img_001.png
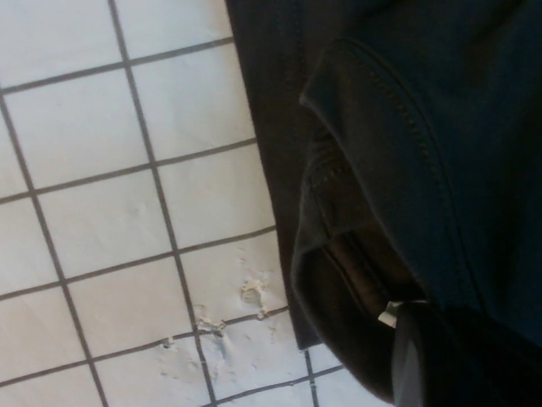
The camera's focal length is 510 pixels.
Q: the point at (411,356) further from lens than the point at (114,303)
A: no
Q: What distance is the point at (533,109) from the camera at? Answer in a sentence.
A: It's 191mm away.
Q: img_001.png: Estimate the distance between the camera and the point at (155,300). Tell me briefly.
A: About 219mm.
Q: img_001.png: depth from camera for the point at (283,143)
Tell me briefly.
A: About 203mm.
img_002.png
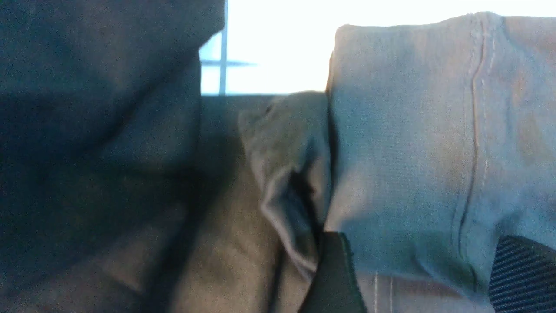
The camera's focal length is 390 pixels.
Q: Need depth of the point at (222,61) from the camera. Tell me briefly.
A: Roughly 141mm from the viewpoint.
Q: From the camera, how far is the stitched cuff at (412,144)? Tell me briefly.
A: Maybe 128mm.
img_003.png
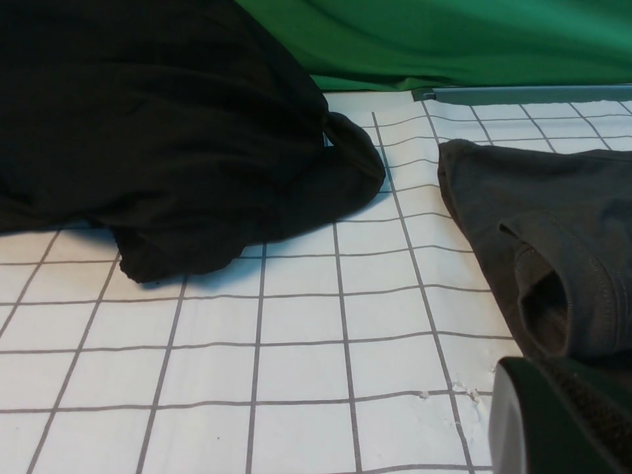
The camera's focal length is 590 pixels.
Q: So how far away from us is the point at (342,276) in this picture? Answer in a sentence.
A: That's 368mm.
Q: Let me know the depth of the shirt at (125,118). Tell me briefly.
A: 356mm, roughly.
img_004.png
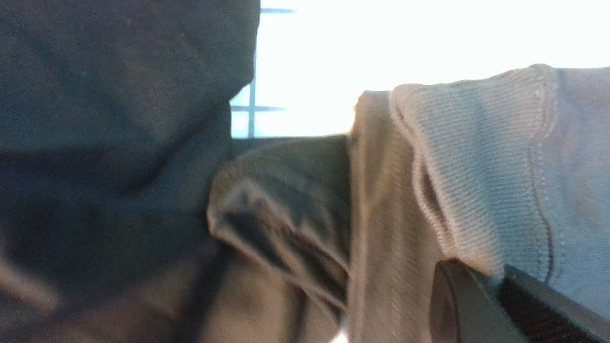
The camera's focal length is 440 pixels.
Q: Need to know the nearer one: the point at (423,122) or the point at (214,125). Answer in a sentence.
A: I'd say the point at (423,122).
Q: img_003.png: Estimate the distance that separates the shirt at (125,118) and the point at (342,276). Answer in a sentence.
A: The distance is about 161mm.
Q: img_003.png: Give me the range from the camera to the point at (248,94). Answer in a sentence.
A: The depth is 386mm.
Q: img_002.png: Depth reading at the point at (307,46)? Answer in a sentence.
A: Its depth is about 141mm.
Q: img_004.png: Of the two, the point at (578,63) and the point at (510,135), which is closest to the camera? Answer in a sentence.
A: The point at (510,135) is in front.
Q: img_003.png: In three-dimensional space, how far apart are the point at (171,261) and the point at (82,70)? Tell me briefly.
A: Around 131mm.
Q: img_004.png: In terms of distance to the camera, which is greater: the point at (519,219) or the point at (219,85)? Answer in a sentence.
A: The point at (219,85) is deeper.
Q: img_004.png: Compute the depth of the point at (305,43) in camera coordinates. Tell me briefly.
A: Roughly 163mm from the viewpoint.
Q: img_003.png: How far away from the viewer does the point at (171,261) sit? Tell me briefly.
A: 346mm.
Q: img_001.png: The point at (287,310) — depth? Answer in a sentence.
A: It's about 232mm away.
